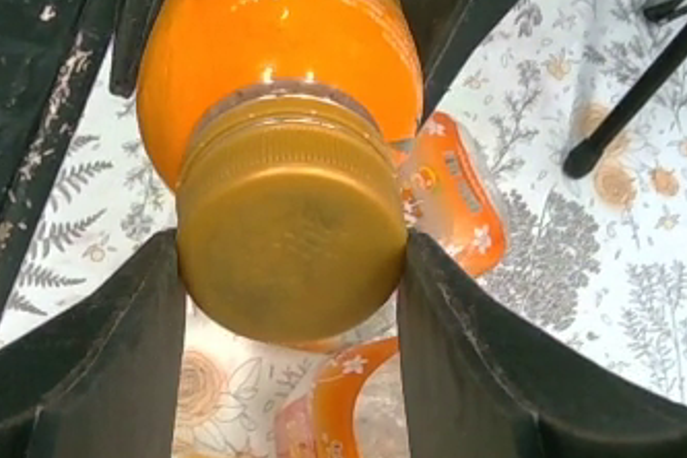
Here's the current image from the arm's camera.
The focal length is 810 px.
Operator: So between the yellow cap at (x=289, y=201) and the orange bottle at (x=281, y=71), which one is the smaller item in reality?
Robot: the yellow cap
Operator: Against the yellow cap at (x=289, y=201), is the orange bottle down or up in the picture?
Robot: up
